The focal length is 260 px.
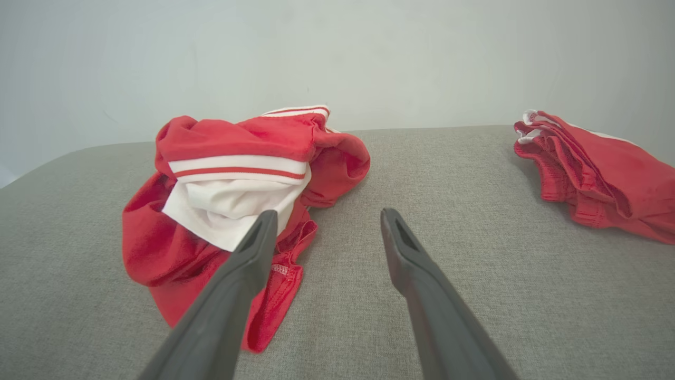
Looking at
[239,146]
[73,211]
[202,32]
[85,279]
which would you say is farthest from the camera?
[202,32]

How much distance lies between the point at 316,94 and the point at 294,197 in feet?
1.482

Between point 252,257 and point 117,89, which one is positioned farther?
point 117,89

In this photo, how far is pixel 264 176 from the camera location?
0.174 m

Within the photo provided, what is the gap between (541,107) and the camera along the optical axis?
1.688 feet

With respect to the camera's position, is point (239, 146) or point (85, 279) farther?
point (85, 279)

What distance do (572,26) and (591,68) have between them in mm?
93

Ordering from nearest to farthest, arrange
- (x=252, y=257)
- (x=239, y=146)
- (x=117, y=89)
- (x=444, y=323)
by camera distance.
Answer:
(x=444, y=323) < (x=252, y=257) < (x=239, y=146) < (x=117, y=89)

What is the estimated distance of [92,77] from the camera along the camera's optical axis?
1.950 ft

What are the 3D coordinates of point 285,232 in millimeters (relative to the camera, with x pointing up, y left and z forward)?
(-18, 41, 198)

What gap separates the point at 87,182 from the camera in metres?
0.360

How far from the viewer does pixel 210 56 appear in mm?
542

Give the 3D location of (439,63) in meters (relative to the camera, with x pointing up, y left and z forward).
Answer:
(0.287, -0.197, 0.496)

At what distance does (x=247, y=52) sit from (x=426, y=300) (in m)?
0.618

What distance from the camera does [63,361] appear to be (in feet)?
0.575

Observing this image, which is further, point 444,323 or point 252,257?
point 252,257

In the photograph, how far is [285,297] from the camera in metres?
0.189

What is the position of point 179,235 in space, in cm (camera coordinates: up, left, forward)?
(-1.8, 11.0, 17.4)

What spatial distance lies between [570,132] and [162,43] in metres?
0.733

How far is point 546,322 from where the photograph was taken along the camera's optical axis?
162 millimetres

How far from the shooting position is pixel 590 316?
0.531ft

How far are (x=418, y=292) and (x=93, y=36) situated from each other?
2.782 ft

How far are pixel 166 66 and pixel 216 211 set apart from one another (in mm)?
601
